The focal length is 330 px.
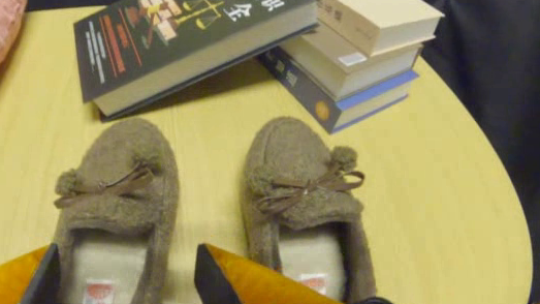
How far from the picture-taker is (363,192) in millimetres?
324

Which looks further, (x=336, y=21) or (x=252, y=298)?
(x=336, y=21)

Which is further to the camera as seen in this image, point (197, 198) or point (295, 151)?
point (197, 198)

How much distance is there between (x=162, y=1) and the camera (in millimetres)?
342

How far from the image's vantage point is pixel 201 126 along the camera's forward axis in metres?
0.339

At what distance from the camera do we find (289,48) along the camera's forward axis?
1.204 feet

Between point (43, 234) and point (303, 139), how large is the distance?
0.222 metres

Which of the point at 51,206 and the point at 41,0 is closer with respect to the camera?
the point at 51,206

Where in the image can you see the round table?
[438, 220]

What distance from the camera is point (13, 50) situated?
0.356m

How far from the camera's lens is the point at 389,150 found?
1.229 ft

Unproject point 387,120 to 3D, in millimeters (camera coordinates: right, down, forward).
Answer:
(158, -38, 414)

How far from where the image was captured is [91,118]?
1.019 feet

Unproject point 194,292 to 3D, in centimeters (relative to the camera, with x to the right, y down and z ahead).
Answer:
(-4.4, 11.9, 22.1)

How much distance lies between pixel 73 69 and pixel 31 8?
0.327m

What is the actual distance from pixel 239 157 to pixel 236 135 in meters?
0.032

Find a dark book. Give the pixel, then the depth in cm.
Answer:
(190, 28), 31.1 cm

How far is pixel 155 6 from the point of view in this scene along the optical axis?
1.112ft

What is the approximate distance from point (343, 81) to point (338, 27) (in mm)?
73
